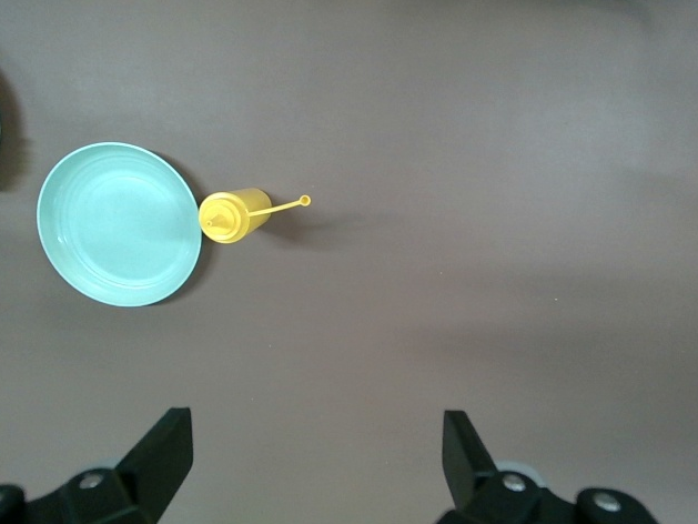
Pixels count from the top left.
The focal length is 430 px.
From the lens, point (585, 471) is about 23.8 inches away.
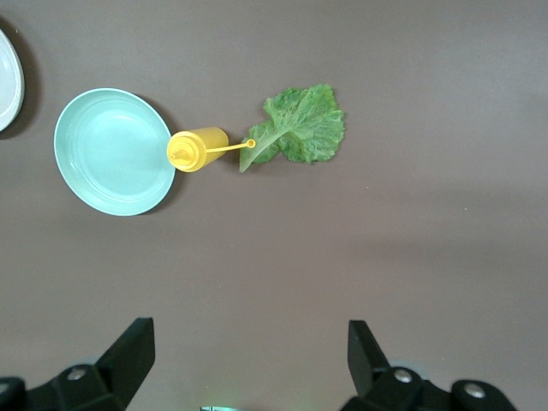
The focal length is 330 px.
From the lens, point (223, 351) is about 24.8 inches away.
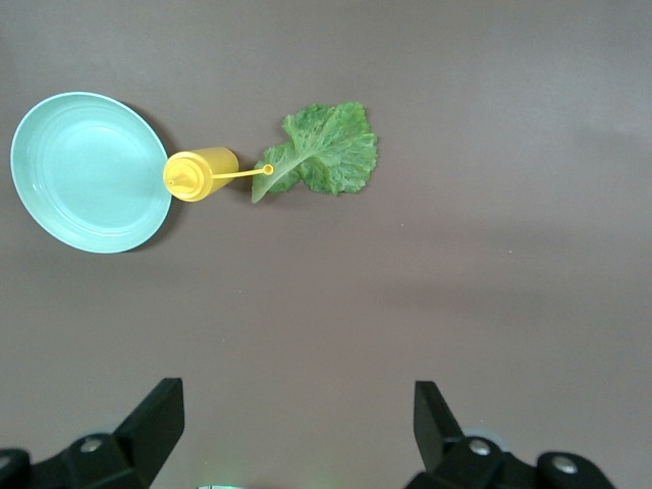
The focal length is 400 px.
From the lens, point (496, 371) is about 23.3 inches away.
